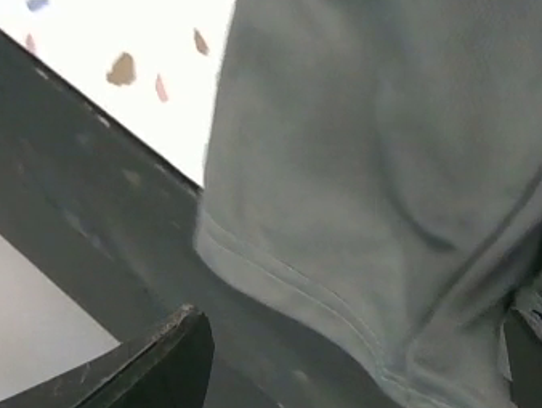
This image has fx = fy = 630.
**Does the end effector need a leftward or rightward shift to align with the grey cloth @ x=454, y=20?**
right

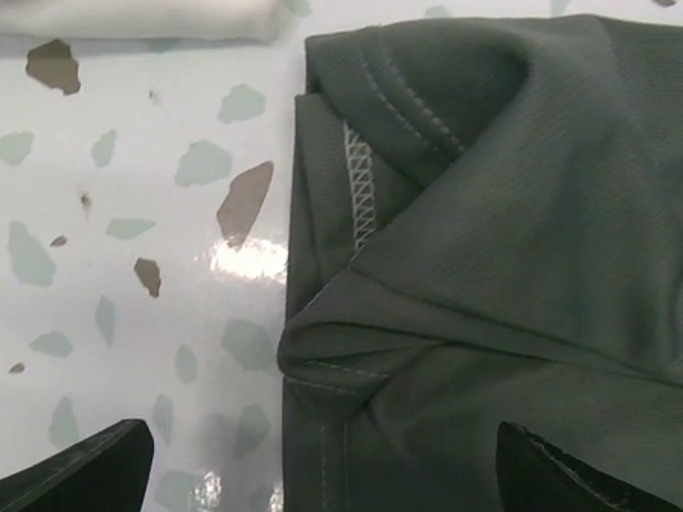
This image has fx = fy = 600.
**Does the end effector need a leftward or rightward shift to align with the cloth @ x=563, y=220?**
right

